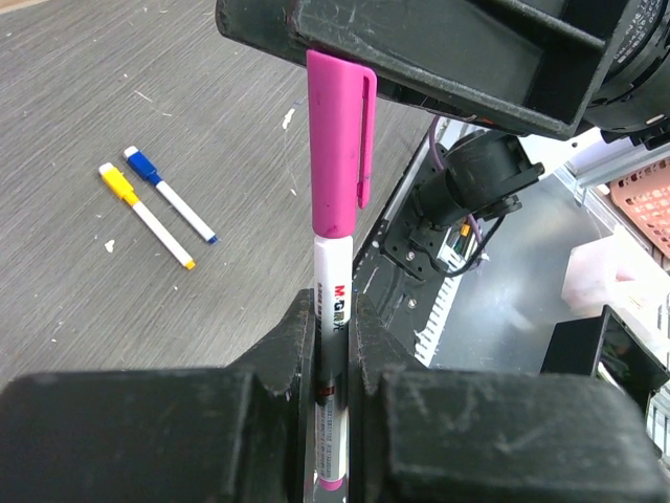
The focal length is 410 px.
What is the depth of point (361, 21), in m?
0.086
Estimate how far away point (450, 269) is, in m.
0.518
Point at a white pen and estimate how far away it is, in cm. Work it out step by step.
Position in the image: (136, 159)
Opposite edges: (125, 149), (216, 240)
Apparent size = √((216 - 125)² + (240 - 149)²) = 129 px
True size ≈ 11.1 cm
Distance = focal length · true size / apparent size = 410 · 11.1 / 129 = 35.3 cm
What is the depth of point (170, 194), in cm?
36.7
